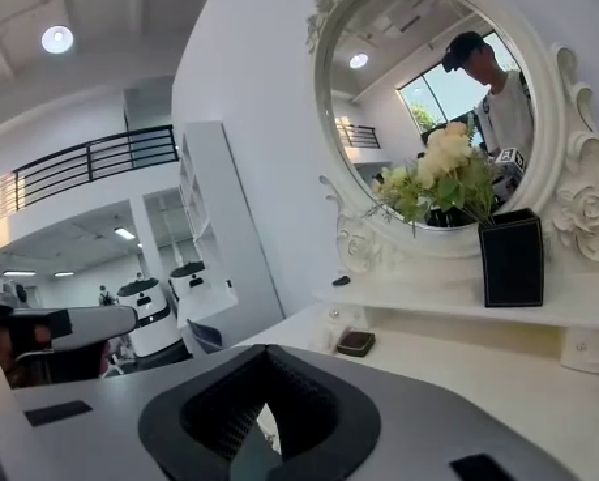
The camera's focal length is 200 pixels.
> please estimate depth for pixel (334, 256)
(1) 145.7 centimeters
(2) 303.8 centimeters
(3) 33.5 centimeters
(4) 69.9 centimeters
(4)
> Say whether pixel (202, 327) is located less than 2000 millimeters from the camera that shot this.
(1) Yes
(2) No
(1)
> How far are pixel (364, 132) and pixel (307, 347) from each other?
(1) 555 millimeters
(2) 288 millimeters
(1)
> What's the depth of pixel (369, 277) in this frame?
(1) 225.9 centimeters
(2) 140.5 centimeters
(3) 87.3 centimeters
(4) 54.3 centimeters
(4)
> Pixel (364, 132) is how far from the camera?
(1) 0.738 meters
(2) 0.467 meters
(2)
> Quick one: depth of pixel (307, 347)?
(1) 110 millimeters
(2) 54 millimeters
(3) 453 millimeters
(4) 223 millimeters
(3)
